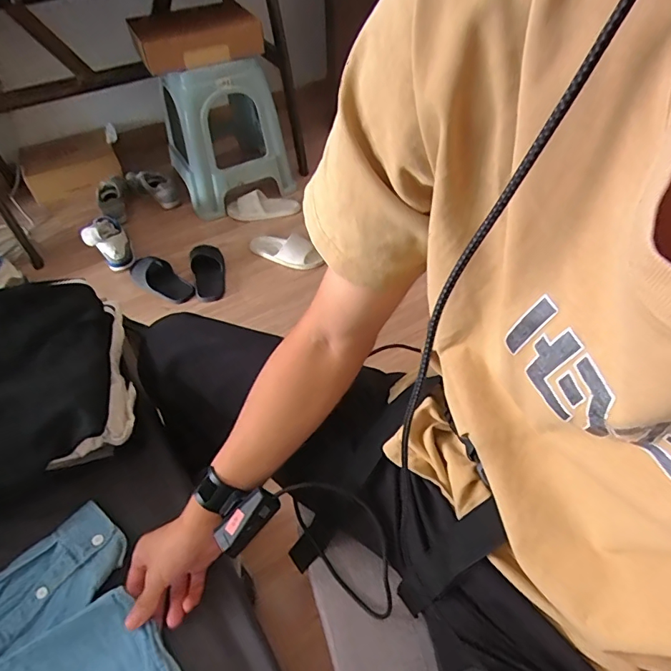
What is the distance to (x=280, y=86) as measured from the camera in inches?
63.06

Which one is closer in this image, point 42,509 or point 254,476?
point 254,476

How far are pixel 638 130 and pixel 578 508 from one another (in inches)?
9.34

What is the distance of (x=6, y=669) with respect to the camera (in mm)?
470

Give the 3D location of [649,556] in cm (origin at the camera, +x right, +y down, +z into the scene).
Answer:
(19.0, 13.4, 27.8)

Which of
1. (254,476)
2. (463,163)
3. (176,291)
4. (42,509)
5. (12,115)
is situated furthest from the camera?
(12,115)

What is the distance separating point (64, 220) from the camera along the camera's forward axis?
1792 millimetres

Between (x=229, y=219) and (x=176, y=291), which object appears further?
(x=229, y=219)

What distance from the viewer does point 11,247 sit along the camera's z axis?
161.5cm

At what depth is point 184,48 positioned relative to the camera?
1.300 metres

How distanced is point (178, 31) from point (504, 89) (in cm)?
146.8

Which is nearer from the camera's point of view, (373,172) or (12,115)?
(373,172)

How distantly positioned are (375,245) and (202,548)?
1.268ft

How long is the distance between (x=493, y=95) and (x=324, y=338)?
269 mm

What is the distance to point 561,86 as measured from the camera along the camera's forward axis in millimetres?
195

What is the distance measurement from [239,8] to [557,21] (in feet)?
5.400

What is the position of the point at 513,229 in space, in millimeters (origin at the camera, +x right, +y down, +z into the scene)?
(94, -56, 242)

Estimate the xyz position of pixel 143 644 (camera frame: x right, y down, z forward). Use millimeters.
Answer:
(-206, 331, 492)

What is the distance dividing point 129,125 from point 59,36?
1.729ft

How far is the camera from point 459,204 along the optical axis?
26.1cm

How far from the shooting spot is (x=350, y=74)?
0.920ft

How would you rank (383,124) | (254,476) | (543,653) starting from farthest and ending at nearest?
(254,476), (543,653), (383,124)

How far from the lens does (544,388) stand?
0.253 metres
